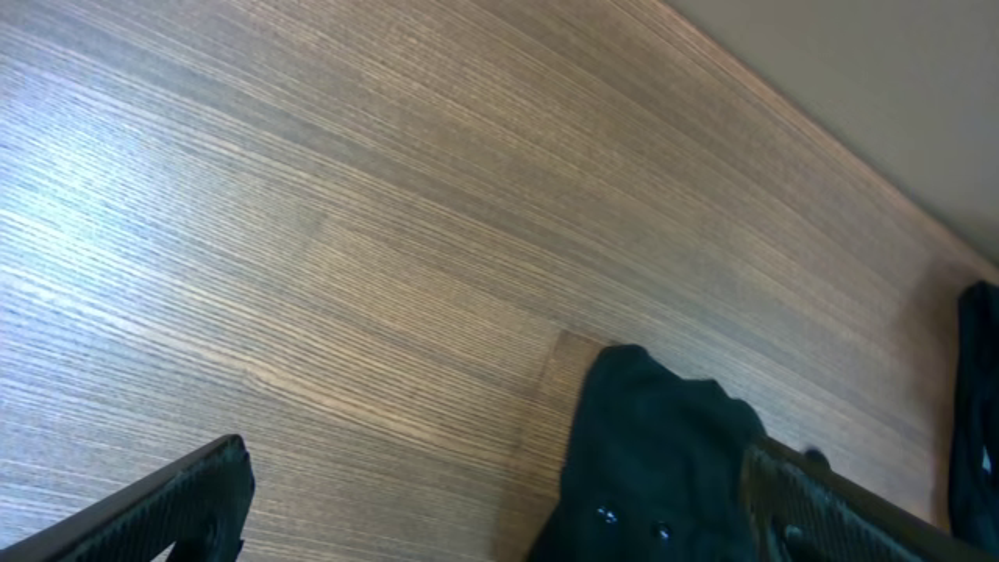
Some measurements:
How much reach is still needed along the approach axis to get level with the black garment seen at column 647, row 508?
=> Estimated 167 millimeters.
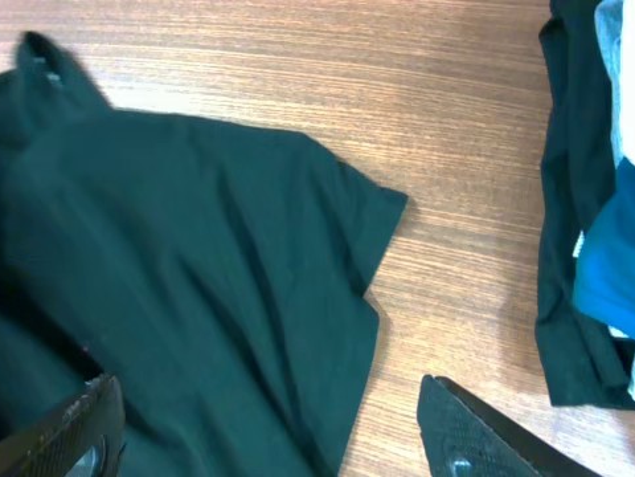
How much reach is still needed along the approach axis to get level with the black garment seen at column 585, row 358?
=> Estimated 121 millimeters.
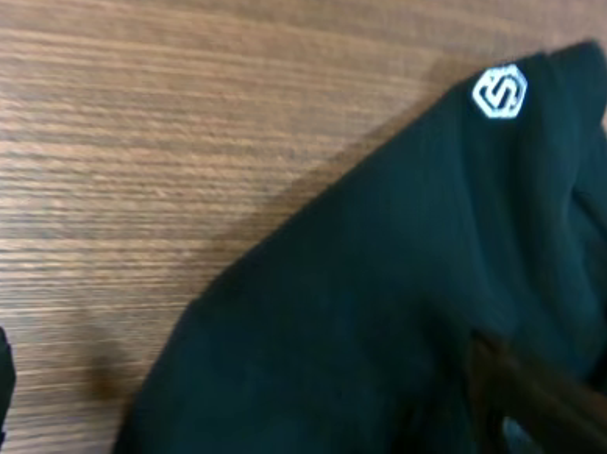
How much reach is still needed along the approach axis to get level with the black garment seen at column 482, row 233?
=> Estimated 80 millimeters.
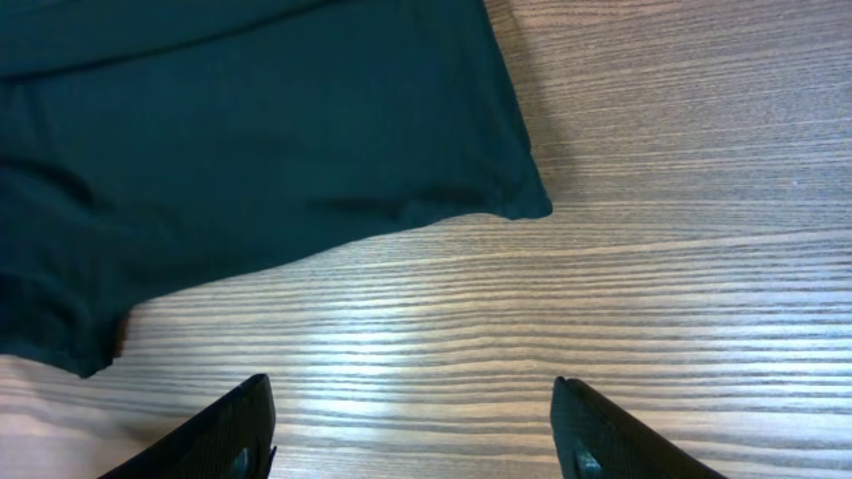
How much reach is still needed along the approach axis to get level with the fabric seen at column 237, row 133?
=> Estimated 216 millimeters.
